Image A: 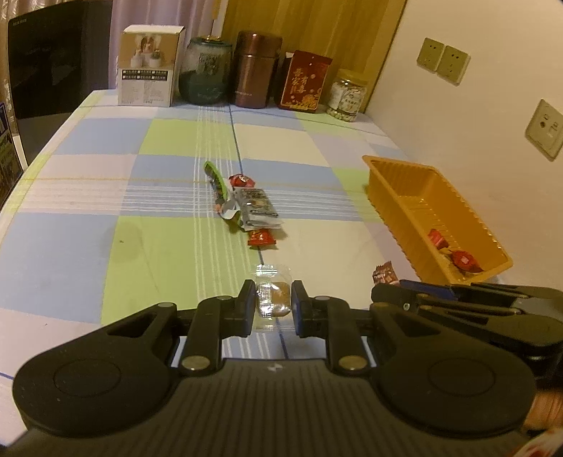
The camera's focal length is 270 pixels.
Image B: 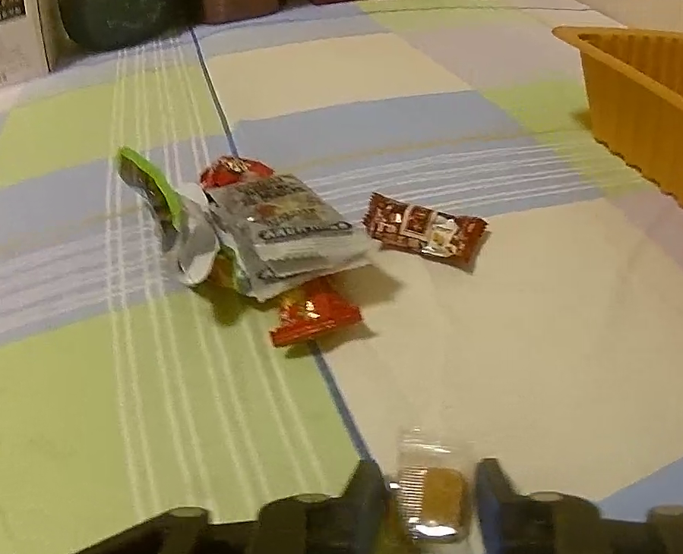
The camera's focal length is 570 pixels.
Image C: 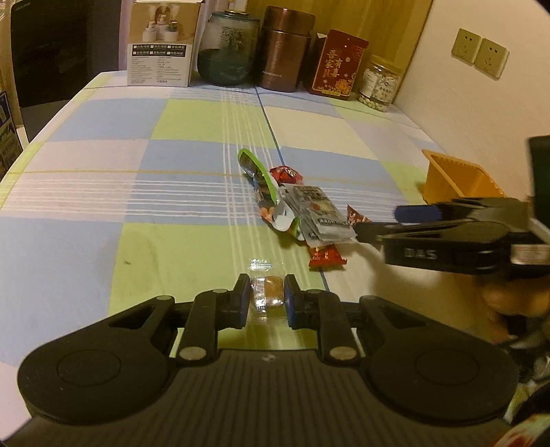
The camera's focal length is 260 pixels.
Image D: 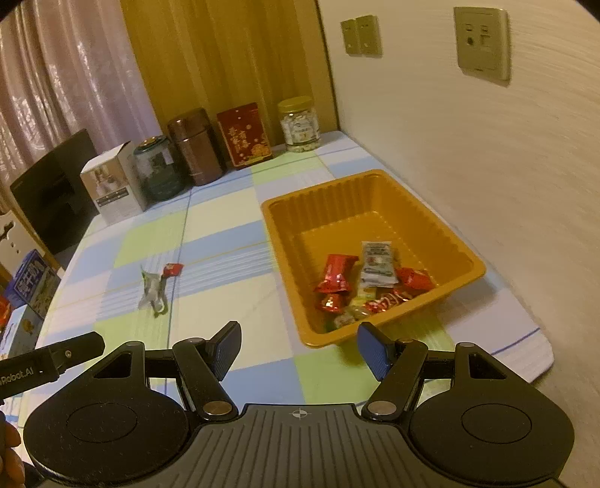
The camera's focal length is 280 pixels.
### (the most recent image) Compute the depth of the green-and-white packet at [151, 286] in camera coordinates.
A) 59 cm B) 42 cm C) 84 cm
B

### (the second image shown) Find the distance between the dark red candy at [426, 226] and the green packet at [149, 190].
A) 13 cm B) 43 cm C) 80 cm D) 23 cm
A

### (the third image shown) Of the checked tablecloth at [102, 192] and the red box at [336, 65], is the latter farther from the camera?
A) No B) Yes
B

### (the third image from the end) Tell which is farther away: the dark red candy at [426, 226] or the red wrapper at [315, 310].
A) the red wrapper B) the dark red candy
B

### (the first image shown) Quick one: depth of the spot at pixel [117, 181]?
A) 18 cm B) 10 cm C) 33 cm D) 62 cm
C

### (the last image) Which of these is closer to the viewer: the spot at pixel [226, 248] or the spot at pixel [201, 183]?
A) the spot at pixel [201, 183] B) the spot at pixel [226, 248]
B

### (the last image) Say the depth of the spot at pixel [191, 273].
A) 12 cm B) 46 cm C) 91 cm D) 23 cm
B

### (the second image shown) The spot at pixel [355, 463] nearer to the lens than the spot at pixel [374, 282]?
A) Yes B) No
A

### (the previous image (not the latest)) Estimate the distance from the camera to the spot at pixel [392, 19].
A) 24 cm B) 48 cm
B

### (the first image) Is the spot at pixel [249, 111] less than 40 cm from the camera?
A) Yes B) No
B

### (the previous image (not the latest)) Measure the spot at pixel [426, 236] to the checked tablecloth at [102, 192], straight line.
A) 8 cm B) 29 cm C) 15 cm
B

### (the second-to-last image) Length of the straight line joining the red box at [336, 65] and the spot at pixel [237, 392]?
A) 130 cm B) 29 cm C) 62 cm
C

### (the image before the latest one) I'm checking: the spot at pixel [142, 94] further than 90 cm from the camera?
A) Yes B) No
B

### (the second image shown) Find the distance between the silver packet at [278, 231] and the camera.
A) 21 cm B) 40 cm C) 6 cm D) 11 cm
A

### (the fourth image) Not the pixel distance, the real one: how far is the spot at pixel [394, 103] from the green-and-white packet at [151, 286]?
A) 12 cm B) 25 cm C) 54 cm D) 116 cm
C

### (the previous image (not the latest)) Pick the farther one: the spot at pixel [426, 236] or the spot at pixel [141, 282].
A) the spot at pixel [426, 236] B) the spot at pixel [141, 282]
B

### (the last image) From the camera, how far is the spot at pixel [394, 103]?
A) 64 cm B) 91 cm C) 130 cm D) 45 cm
D

